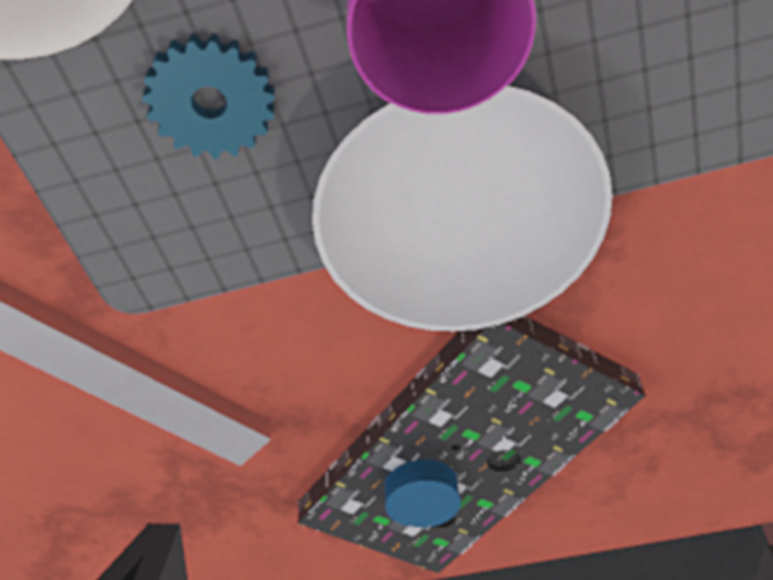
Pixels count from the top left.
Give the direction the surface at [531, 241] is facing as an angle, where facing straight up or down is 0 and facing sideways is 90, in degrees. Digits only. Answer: 37
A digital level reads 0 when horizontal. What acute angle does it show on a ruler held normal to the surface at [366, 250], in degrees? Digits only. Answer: 48
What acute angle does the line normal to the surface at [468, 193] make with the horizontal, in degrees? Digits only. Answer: 90
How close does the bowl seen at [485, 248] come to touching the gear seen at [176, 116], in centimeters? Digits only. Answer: 3.6
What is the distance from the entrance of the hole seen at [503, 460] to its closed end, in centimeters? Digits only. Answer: 0.5
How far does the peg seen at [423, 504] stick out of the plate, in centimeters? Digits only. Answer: 1.8
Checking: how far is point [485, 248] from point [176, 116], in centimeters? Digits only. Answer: 17.7
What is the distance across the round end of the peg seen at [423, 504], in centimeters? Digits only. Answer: 4.8
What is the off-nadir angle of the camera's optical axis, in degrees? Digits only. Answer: 40
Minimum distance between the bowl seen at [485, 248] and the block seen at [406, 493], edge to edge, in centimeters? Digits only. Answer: 1.5
